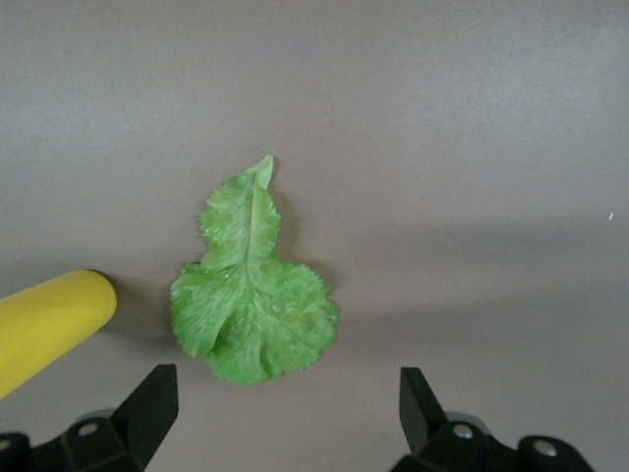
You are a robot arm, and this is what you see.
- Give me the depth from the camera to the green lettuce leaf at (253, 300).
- 27.8 centimetres.
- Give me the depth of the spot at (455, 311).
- 30.1 centimetres.
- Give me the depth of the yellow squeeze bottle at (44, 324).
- 21.3 centimetres.
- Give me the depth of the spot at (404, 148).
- 27.9 centimetres.
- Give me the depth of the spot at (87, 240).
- 28.3 centimetres.
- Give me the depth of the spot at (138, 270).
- 28.8 centimetres.
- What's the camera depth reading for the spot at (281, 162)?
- 27.8 centimetres.
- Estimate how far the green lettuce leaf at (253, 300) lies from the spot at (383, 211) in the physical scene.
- 11.7 centimetres.
